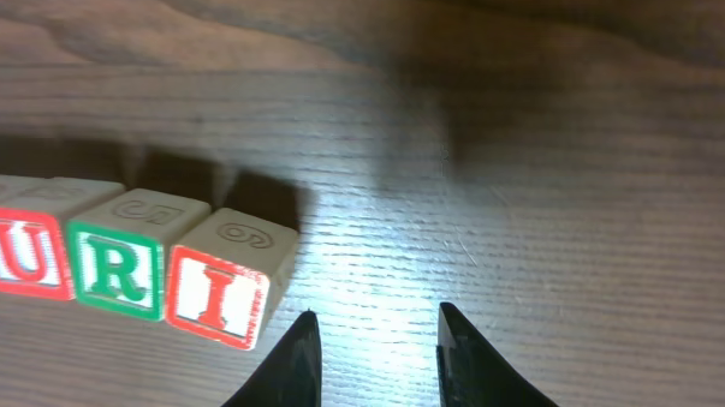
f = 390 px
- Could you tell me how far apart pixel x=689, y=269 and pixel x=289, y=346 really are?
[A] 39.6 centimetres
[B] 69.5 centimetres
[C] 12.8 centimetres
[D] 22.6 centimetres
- [C]
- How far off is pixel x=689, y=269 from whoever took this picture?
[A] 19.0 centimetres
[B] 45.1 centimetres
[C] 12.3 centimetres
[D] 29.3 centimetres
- [C]
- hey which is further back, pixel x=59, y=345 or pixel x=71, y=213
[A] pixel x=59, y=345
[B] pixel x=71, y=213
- [A]
